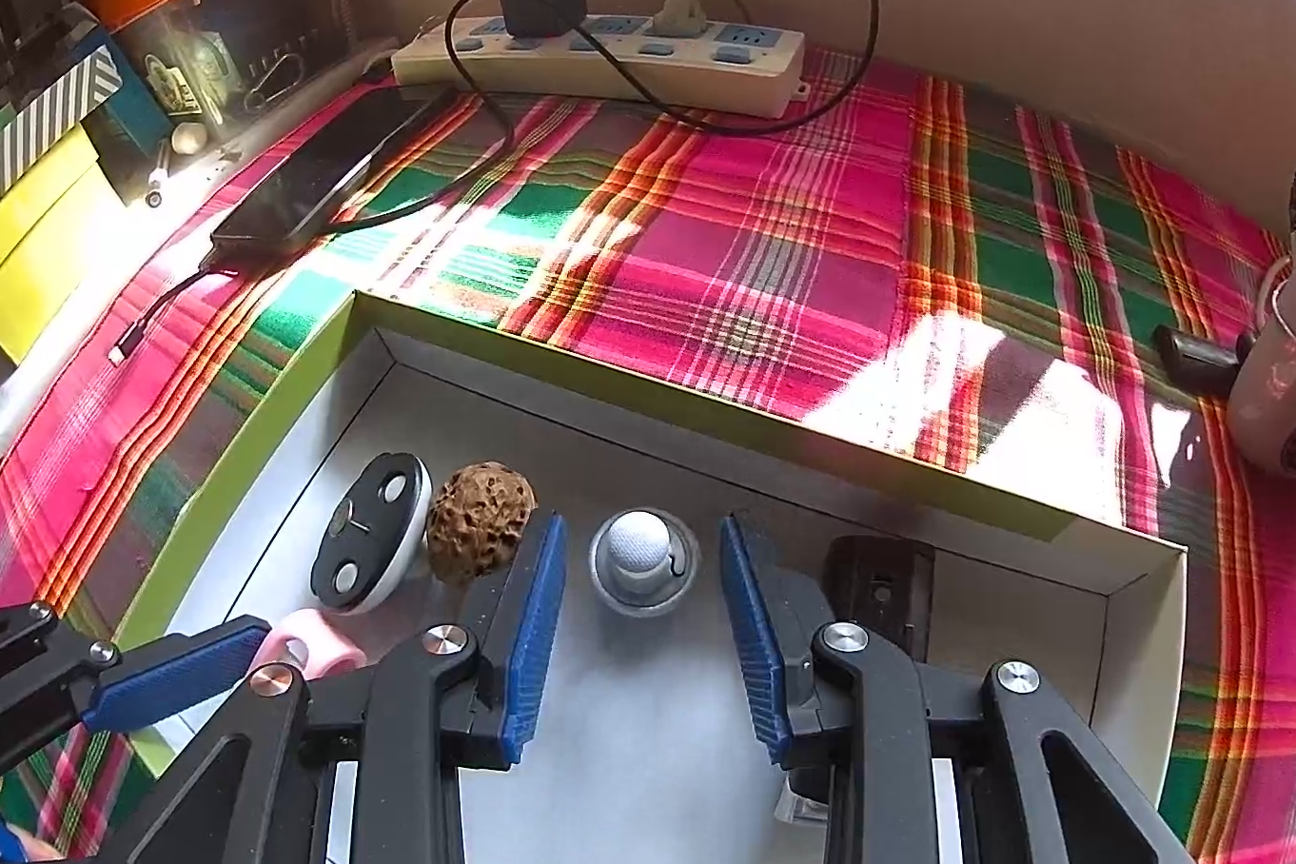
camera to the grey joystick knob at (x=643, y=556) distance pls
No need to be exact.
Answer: approx. 4 in
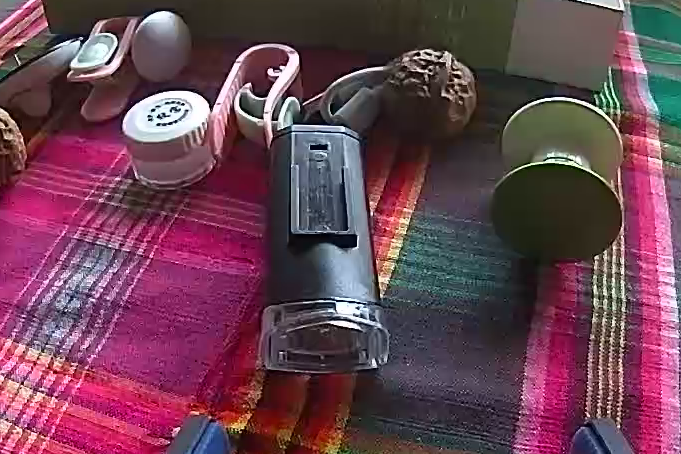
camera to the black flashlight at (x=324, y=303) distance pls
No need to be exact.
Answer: approx. 5 in
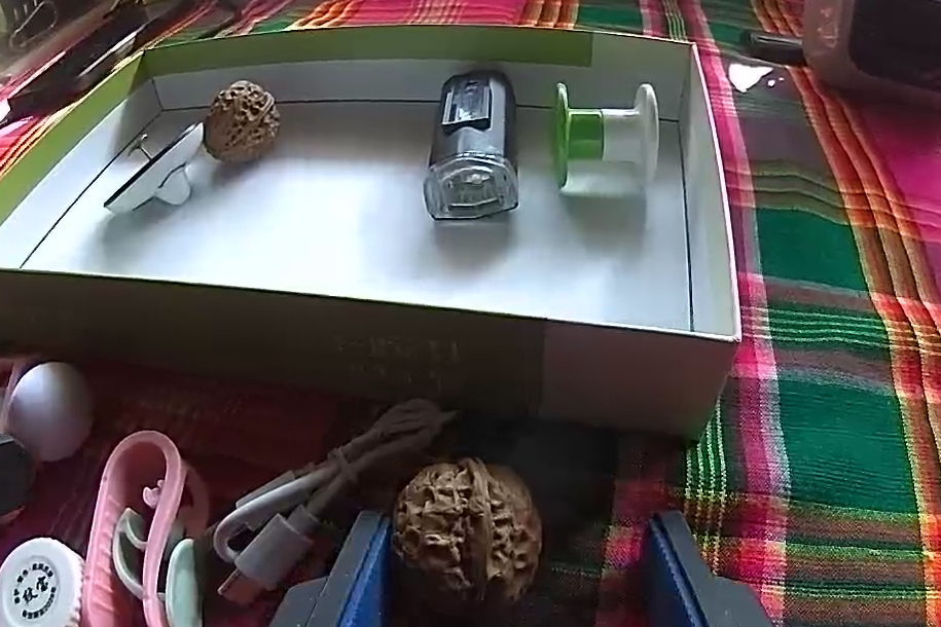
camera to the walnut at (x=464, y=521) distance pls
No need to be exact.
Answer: approx. 4 in
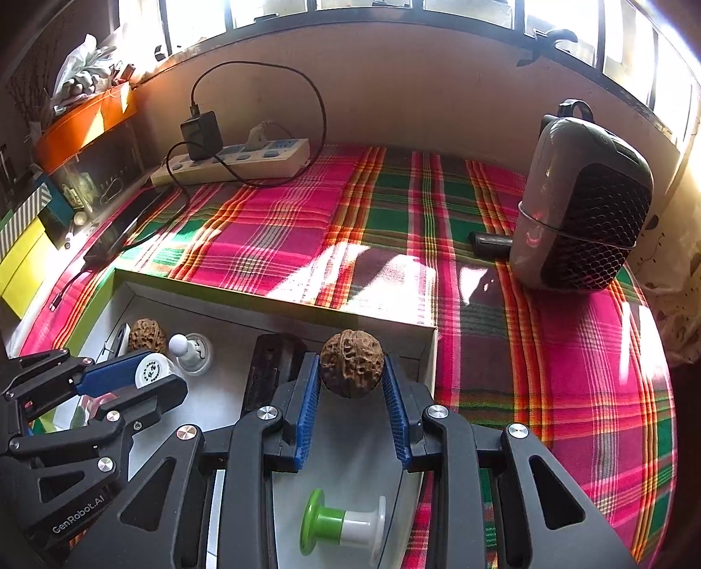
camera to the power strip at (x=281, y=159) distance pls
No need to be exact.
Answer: approx. 11 in
